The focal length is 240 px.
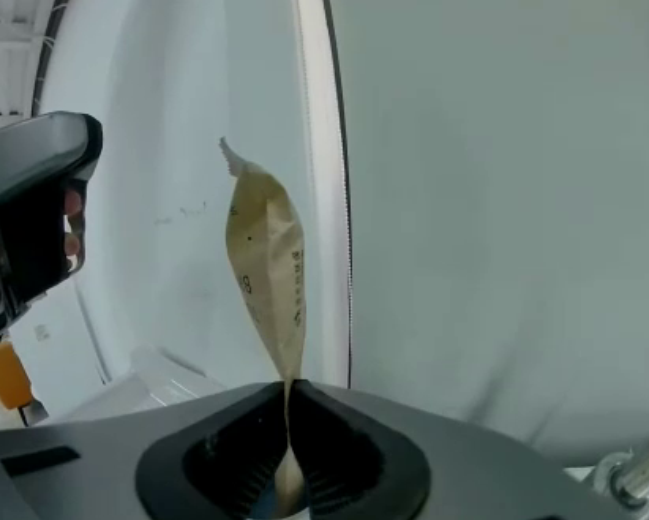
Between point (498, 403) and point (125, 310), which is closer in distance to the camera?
point (498, 403)

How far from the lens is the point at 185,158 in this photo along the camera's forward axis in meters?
0.19

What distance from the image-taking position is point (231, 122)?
165mm

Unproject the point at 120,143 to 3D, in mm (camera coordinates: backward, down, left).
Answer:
(-256, -176, 294)

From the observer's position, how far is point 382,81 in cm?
24.5

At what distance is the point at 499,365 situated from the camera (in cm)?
25.6

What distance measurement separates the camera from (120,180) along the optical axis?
273mm

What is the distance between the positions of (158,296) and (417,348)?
0.35 metres

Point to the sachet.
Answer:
(267, 252)

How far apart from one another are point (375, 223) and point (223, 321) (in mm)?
204

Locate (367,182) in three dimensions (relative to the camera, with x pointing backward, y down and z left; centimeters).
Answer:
(-28.0, -9.3, -5.2)

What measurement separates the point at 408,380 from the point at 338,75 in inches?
16.37

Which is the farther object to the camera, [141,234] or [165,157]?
[141,234]

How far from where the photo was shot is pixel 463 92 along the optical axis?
214 mm

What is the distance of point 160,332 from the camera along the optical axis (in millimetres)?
302

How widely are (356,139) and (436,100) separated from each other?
10.3cm

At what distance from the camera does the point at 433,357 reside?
29.1 centimetres

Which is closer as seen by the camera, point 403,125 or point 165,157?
point 165,157
